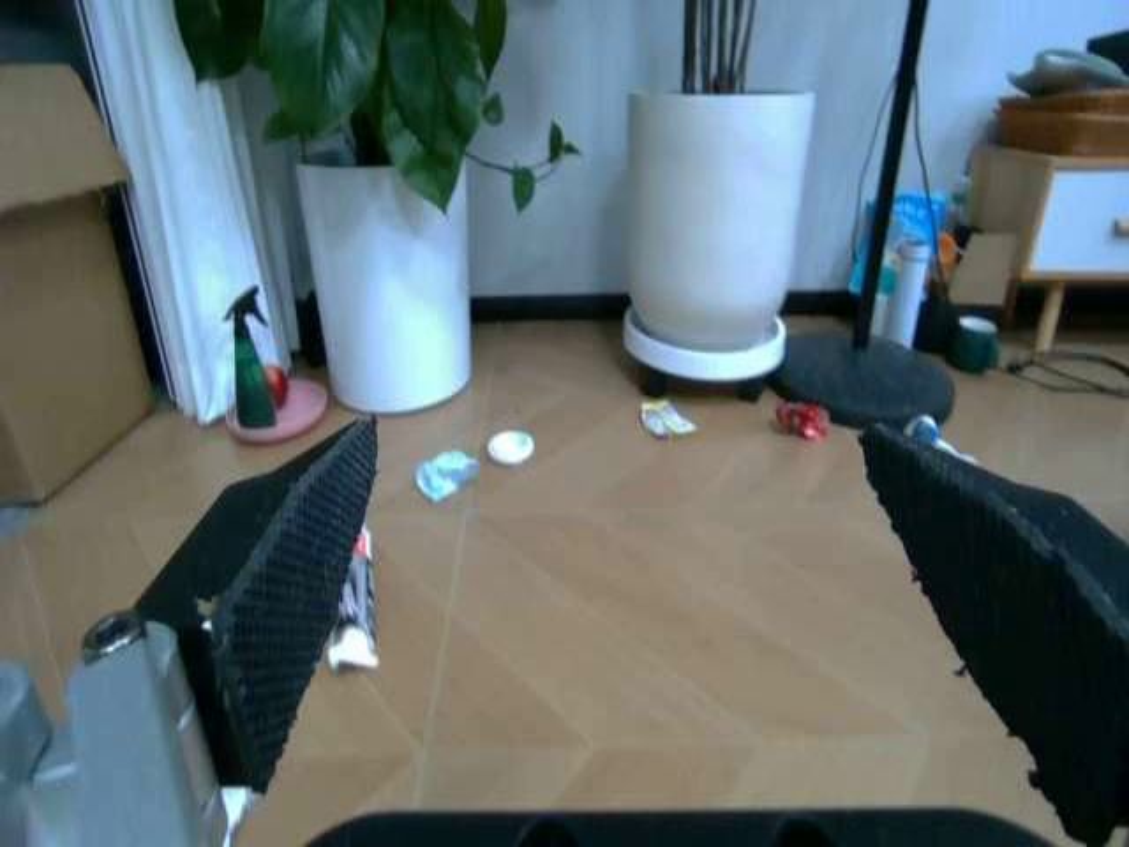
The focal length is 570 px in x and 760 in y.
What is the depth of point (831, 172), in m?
1.685
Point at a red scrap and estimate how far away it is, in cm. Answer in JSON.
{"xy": [801, 419], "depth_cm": 120.2}
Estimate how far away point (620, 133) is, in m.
1.629
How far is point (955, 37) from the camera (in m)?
1.578
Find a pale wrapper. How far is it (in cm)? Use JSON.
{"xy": [667, 419], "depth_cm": 126.6}
